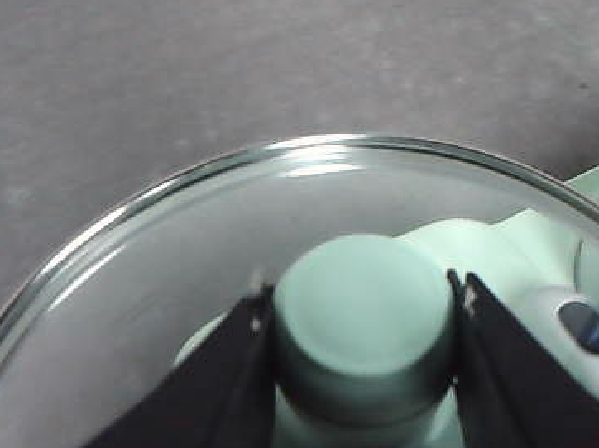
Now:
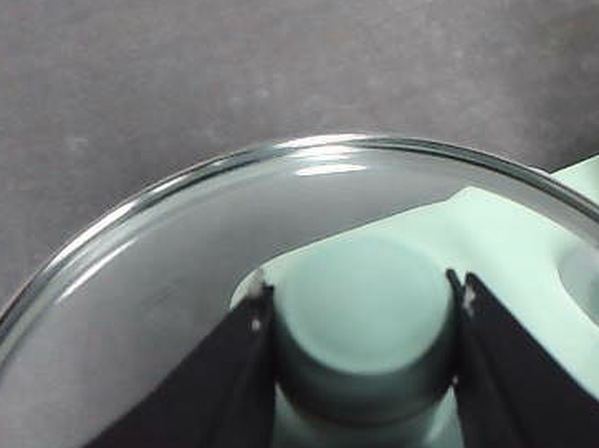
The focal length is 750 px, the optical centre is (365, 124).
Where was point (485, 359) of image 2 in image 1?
on the gripper
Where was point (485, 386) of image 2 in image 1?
on the gripper
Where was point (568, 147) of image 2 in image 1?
hidden
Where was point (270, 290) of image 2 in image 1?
on the gripper
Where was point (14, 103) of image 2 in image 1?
out of view
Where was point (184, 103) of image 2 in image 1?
[129, 147]
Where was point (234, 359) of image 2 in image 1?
on the gripper
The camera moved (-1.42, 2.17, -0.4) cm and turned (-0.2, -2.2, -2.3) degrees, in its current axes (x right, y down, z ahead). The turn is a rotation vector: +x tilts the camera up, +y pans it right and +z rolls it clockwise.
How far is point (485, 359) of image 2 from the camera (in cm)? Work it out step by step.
In image 1: it moves with the camera, so can't triangulate
Estimated depth ≈ 9.4 cm
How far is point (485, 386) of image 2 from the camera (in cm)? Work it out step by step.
In image 1: it moves with the camera, so can't triangulate
Estimated depth ≈ 9.5 cm
